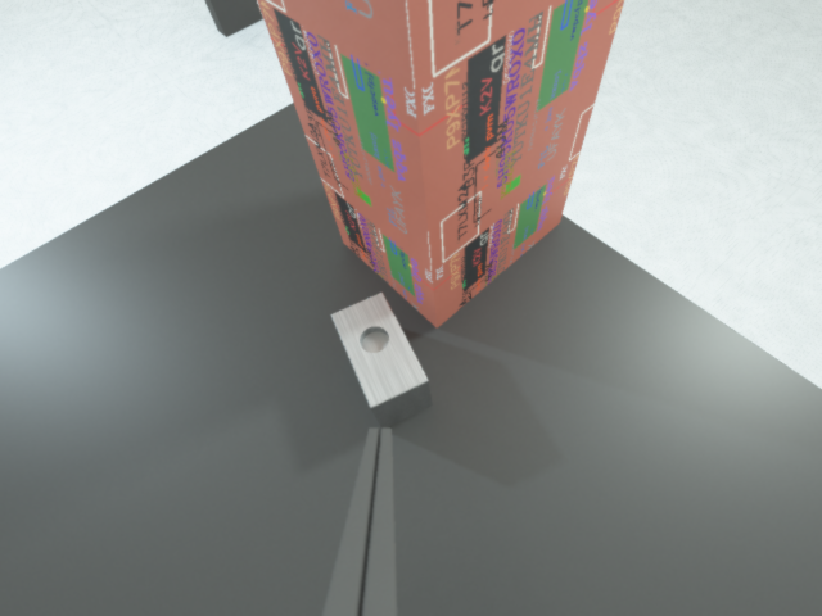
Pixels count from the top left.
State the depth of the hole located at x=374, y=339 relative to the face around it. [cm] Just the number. 0.7
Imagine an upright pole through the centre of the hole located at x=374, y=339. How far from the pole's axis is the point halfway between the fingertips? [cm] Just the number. 8.5
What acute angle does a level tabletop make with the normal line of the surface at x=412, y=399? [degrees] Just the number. 0
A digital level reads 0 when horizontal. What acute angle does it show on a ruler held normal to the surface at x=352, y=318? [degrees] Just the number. 90
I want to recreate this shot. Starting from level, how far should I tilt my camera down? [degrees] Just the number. 59
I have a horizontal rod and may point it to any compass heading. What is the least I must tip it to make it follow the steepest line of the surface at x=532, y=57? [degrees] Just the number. 90
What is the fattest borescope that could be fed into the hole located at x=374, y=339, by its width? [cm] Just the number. 1.7
